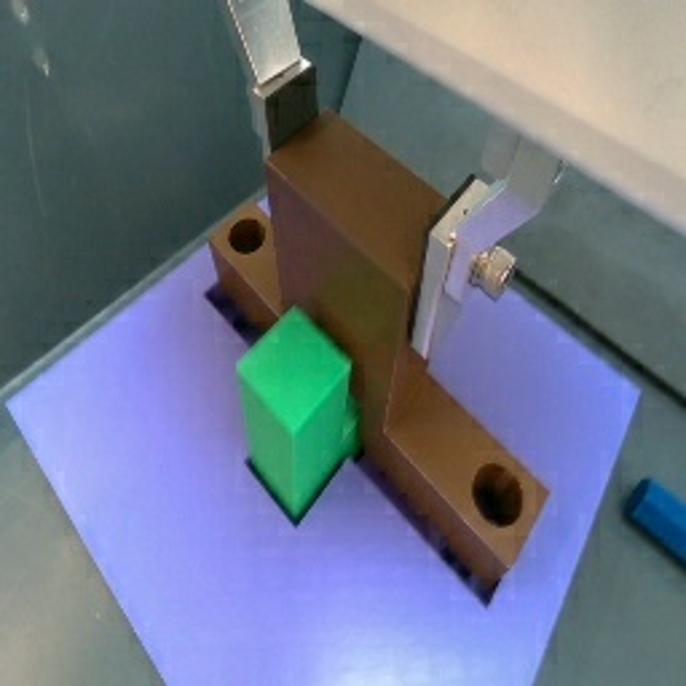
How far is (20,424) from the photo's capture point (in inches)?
7.47

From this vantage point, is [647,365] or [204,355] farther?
[647,365]

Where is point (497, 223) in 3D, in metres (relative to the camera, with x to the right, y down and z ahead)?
(0.038, -0.021, 0.097)

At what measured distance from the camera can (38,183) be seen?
0.795ft

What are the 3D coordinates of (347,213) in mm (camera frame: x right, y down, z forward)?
(4, -30, 127)

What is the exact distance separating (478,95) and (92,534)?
183 mm

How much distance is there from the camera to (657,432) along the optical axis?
0.277 meters

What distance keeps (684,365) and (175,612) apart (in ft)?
1.091

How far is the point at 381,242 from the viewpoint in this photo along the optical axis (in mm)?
122

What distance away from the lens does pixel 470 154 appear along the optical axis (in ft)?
1.126

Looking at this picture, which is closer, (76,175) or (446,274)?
(446,274)

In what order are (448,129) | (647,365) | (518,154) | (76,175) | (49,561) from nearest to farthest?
(518,154)
(49,561)
(76,175)
(647,365)
(448,129)

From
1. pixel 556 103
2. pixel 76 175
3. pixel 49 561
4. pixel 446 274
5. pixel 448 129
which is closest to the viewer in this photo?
pixel 556 103

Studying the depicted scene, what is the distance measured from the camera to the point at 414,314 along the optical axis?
0.128 meters

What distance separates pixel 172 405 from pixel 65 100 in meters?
0.155

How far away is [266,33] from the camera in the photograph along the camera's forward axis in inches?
5.08

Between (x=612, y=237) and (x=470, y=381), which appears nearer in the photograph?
(x=470, y=381)

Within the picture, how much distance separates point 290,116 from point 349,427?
96mm

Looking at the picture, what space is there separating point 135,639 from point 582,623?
0.749 ft

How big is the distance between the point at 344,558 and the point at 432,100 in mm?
299

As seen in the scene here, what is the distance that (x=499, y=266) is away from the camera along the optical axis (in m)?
0.108

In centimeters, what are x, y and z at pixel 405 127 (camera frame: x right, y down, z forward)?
(6.3, -14.4, 37.0)

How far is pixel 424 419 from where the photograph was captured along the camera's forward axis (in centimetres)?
17.8
